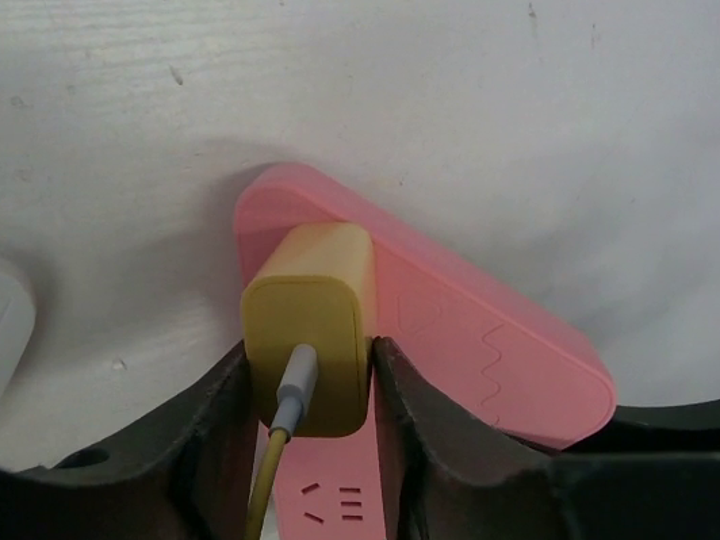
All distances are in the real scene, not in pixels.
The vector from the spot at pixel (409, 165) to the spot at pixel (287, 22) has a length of 71 millimetres.
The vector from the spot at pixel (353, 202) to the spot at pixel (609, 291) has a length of 210 millimetres.
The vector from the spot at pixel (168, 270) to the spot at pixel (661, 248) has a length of 292 millimetres.
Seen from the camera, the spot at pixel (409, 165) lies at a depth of 210 millimetres.
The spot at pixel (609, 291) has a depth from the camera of 308 millimetres.
